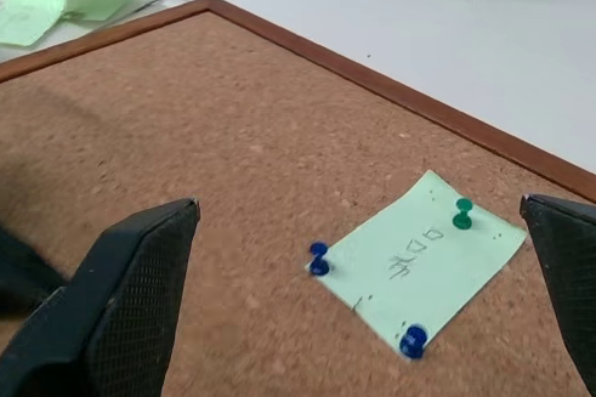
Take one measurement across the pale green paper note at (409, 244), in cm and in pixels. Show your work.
Actual span ≈ 4.9 cm
Endpoints: (379, 214), (466, 300)
Span in pixels = √((466 - 379)² + (300 - 214)²) = 122 px
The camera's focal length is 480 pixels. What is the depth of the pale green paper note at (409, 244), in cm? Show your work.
Depth = focal length · actual span / span in pixels = 480 · 4.9 / 122 = 19.3 cm
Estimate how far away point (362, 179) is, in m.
0.220
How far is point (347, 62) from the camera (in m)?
0.297
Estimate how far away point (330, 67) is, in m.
0.293
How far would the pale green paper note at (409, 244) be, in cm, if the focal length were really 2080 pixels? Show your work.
Depth = focal length · actual span / span in pixels = 2080 · 4.9 / 122 = 83.5 cm
